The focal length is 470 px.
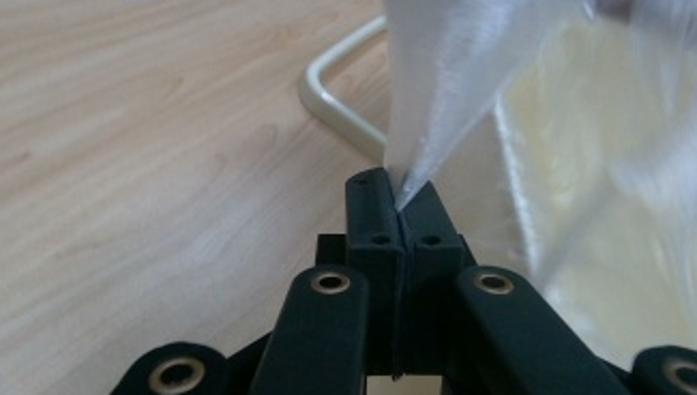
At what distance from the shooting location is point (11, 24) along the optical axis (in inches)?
10.81

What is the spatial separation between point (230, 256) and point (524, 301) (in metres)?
0.18

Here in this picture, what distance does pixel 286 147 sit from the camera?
28.4cm

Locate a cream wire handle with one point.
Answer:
(342,106)

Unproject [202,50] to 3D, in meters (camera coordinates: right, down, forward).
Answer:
(-0.099, -0.100, 0.312)

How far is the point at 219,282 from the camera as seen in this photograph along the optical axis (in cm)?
22.0

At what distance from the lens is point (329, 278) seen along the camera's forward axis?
7.6 cm

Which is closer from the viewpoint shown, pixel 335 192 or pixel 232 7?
pixel 335 192

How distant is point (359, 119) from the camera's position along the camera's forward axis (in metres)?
0.31

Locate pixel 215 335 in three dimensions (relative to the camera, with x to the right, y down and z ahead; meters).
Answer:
(-0.059, 0.061, 0.204)

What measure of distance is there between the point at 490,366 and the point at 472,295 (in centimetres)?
1.2

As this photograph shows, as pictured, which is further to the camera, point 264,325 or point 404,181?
point 264,325

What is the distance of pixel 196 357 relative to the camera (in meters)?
0.06

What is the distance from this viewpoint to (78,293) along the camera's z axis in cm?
19.7

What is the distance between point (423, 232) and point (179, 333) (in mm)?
152

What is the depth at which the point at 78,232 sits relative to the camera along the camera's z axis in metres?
0.21

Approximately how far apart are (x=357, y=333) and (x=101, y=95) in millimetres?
259

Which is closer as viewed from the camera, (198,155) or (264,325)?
(264,325)
